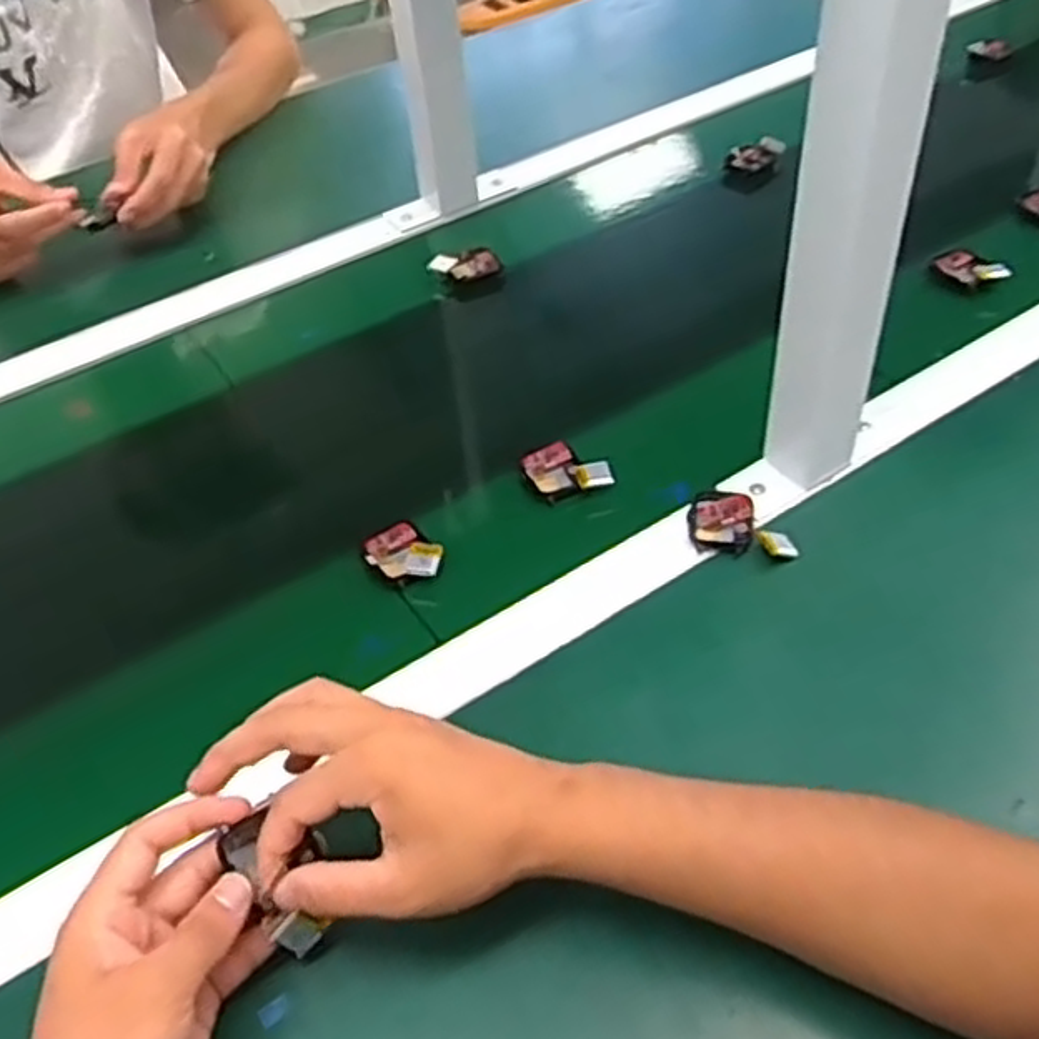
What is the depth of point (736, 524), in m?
0.605
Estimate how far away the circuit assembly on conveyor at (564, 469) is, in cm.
66.2
